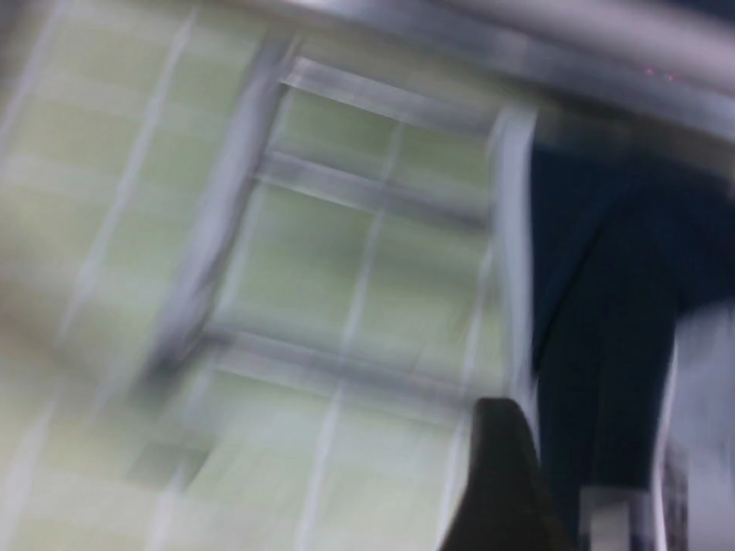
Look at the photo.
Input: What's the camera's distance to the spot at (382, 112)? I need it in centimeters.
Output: ~30.3 cm
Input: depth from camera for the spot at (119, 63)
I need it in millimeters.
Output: ~289 mm
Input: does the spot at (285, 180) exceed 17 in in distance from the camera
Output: No
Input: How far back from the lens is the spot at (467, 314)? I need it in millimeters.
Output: ~279 mm
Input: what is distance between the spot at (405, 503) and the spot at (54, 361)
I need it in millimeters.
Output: ~136 mm
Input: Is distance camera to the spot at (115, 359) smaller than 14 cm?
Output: No
